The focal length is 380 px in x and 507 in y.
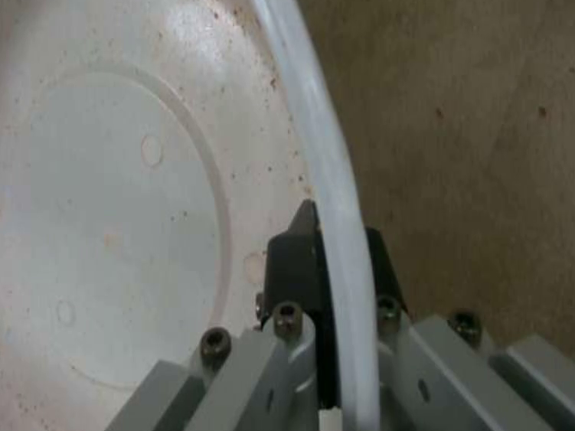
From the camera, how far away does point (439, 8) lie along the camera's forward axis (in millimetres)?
638

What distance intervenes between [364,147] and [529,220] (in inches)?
11.84

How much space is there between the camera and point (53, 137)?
185 millimetres

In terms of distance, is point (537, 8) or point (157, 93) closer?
point (157, 93)

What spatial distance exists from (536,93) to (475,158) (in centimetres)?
12.3

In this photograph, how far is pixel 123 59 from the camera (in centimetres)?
17.4

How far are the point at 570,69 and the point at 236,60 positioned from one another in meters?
0.669

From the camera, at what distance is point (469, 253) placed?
685 mm

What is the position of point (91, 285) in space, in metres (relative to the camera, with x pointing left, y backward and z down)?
(0.100, -0.192, 0.027)

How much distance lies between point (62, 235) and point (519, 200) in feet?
2.274

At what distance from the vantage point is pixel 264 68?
0.522 ft

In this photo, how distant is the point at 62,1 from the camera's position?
0.568 ft

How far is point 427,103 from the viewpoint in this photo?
668 millimetres

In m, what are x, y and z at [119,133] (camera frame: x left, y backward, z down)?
(0.081, -0.179, -0.030)

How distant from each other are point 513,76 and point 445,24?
0.132 m

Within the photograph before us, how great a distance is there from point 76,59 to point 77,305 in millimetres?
94

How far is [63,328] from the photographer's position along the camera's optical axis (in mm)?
197

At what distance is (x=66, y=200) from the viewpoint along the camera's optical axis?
0.617 ft

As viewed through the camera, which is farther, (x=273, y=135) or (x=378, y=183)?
(x=378, y=183)

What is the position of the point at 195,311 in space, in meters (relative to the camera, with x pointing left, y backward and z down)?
(0.045, -0.186, 0.035)
